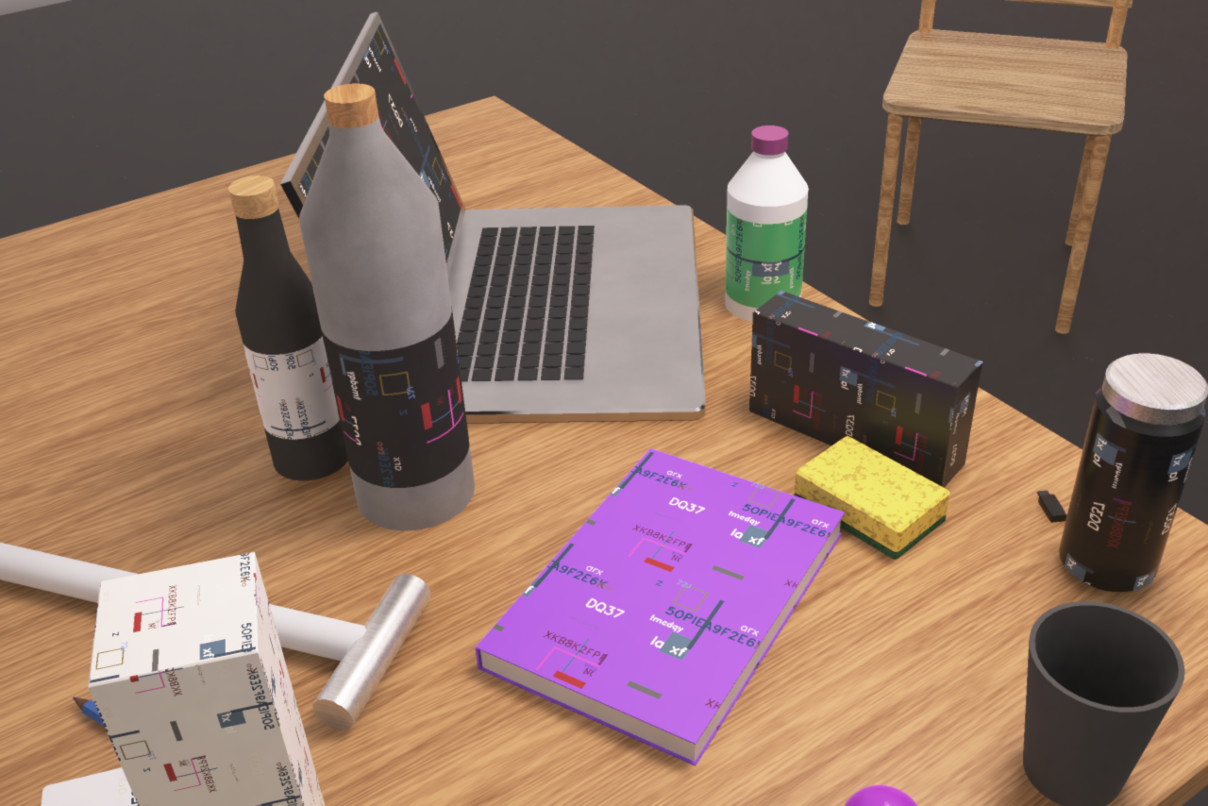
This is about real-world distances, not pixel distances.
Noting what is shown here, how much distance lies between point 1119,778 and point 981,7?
3892mm

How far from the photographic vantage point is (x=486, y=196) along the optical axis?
51.71 inches

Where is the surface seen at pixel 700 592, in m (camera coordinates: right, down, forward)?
(0.062, 0.122, 0.802)

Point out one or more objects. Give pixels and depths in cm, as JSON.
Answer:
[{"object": "cup", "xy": [1100, 670], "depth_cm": 69.5}, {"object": "box", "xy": [863, 385], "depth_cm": 90.0}]

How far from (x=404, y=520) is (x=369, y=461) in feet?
0.177

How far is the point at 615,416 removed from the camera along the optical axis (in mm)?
981

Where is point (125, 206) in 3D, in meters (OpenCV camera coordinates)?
(-0.511, -0.210, 1.328)

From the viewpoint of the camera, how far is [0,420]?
1.020 metres

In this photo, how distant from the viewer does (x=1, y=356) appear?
109.8cm

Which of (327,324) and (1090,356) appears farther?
(1090,356)

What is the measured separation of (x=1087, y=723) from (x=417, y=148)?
30.92 inches

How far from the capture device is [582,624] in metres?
0.783

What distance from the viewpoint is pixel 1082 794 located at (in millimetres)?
673

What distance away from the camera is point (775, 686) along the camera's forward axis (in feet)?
2.501

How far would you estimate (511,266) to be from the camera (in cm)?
116.8

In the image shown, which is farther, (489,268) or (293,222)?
(293,222)

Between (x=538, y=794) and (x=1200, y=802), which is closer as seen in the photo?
(x=538, y=794)

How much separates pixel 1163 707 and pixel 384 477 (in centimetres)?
50.5
